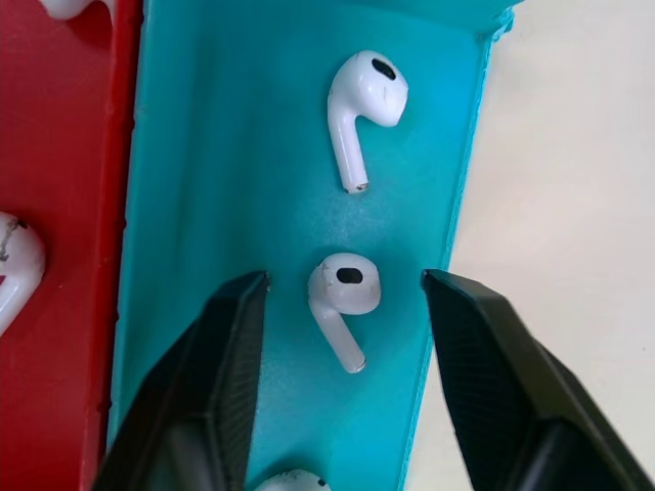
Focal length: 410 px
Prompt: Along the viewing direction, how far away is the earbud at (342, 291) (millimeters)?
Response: 101 mm

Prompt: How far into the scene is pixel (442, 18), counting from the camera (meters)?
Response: 0.106 m

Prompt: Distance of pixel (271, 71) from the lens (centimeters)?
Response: 10.5 cm

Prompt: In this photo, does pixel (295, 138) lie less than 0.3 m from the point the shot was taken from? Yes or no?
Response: yes

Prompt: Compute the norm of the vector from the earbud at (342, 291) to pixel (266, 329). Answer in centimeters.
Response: 2.7 cm

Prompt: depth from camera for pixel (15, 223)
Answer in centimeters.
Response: 9.8 cm

